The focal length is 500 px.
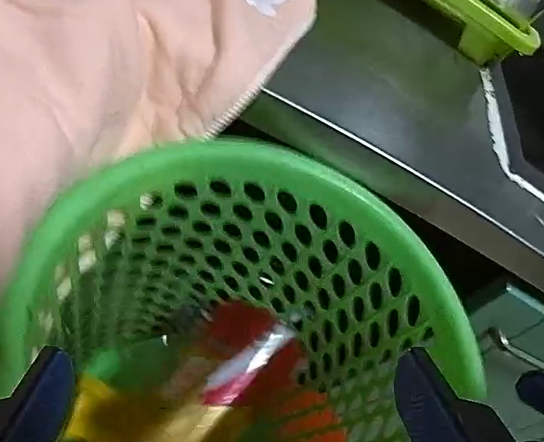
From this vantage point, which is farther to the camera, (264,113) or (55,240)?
(264,113)

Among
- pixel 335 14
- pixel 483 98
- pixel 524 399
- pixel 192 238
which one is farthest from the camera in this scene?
pixel 483 98

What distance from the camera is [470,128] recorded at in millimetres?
381

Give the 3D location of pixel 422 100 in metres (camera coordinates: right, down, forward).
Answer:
(0.119, -0.094, 0.370)

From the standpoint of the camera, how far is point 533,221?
352 mm

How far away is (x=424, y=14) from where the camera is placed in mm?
482

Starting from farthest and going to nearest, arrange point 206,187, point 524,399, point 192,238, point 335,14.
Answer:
point 335,14, point 192,238, point 206,187, point 524,399

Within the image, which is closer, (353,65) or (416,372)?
(416,372)

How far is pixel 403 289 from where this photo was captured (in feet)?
1.049

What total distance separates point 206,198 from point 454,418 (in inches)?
9.13

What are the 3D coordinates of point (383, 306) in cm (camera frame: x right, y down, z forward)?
(7.7, 5.8, 33.5)

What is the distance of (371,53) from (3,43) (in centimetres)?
27.3

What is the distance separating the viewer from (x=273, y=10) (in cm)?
33.6

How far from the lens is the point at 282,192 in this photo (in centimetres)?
31.3

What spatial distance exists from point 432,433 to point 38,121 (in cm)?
19.3

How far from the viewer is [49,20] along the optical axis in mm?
222

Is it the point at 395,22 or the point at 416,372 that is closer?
the point at 416,372

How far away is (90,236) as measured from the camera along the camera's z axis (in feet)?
0.811

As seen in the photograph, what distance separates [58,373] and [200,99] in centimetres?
20.8

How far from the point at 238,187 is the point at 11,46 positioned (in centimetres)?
15.5

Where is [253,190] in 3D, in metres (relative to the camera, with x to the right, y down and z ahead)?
(-0.012, -0.019, 0.314)

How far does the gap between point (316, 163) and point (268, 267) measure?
0.291ft

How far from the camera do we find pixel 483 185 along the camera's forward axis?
0.344 meters
